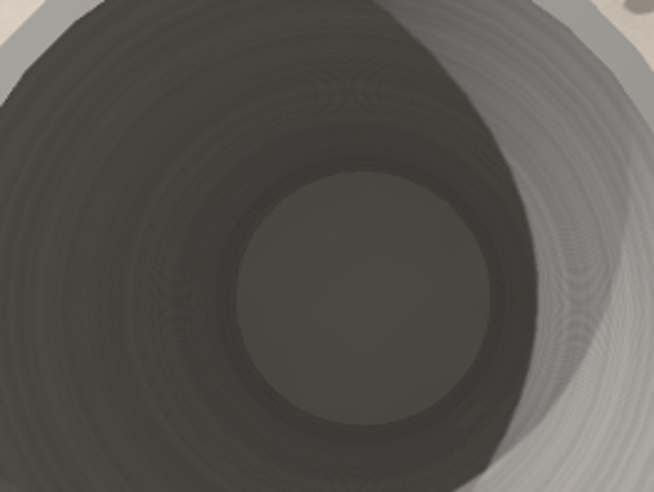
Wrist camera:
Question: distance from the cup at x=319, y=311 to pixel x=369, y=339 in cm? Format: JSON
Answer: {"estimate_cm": 1.0}

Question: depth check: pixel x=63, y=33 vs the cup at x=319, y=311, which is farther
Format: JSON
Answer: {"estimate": "cup at x=319, y=311"}

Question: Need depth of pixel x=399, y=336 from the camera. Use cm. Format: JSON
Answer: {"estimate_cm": 16.7}

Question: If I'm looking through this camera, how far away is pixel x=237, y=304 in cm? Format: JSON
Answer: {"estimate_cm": 17.0}

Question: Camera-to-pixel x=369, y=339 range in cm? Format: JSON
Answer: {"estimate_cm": 16.8}

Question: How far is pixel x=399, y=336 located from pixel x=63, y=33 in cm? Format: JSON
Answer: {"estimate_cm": 9.4}

